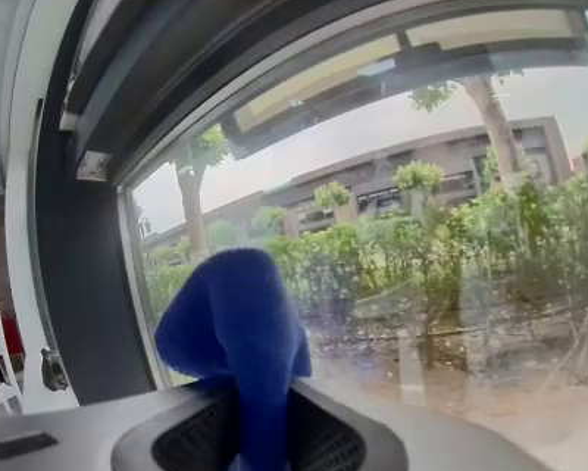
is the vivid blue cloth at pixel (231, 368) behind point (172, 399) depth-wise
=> yes
